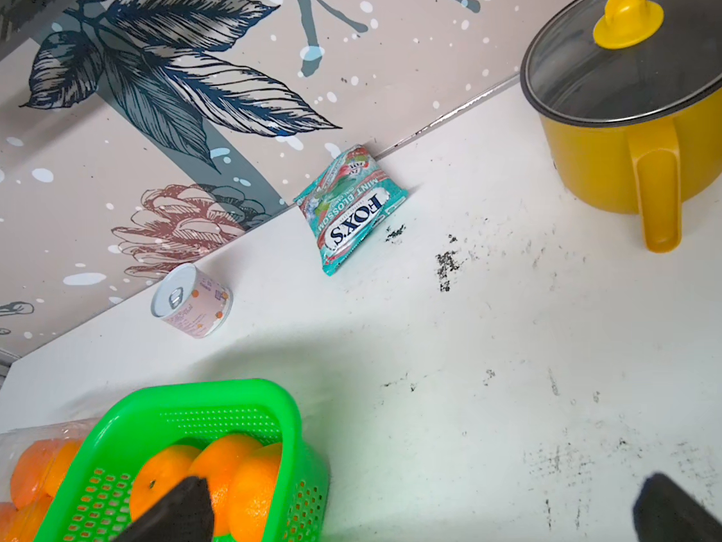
Trimming the picture strip by strip from its top, does the lid at x=690, y=44 survive longer than the orange at x=253, y=483?
(A) yes
(B) no
B
After rotating the image 180 degrees, does the lid at x=690, y=44 appear to the left of the orange at x=253, y=483?
(A) no
(B) yes
B
Sliding the orange at x=253, y=483 toward the lid at x=690, y=44? Push it right or left, as the camera sees it?
(A) left
(B) right
B
